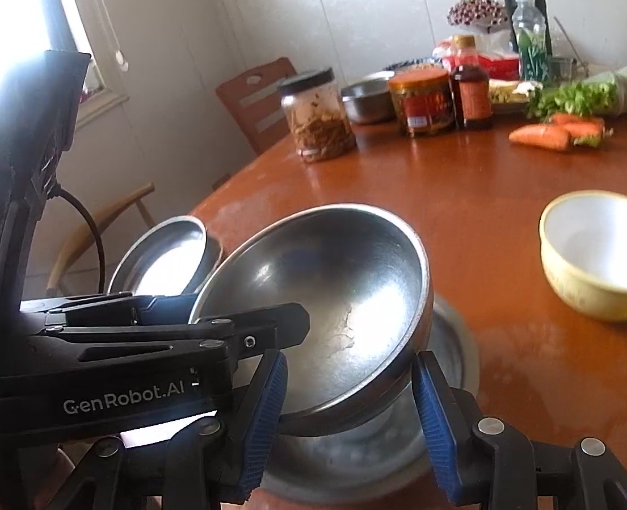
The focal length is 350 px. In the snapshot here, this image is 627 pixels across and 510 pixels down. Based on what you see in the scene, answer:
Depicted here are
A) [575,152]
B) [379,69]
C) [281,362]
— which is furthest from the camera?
[379,69]

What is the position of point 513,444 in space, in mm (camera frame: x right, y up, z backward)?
(46, -45, -63)

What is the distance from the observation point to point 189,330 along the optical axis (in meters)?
0.111

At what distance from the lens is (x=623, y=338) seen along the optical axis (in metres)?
0.161

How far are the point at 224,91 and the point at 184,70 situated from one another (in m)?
0.277

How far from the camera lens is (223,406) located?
0.092 meters

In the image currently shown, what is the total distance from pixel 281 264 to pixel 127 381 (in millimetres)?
128

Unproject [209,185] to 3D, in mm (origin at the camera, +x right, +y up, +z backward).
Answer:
(-439, 288, -1409)

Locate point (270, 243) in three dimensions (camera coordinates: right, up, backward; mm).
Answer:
(-24, 6, -197)

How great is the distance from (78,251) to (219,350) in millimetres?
1033

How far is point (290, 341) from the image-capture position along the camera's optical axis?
152mm

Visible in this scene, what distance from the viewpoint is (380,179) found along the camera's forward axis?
1.438 ft

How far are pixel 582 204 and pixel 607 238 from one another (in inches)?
1.42

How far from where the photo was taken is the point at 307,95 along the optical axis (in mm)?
489

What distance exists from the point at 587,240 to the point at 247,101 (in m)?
1.237

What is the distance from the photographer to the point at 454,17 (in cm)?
85.1

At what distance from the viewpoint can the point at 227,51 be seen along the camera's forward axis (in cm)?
137.9

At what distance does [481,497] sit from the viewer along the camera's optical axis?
59mm

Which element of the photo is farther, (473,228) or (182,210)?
(182,210)

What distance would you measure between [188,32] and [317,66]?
22.74 inches

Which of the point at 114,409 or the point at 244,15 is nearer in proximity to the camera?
the point at 114,409

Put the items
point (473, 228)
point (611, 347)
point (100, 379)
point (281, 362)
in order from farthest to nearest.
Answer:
point (473, 228)
point (611, 347)
point (281, 362)
point (100, 379)

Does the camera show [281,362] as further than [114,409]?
Yes
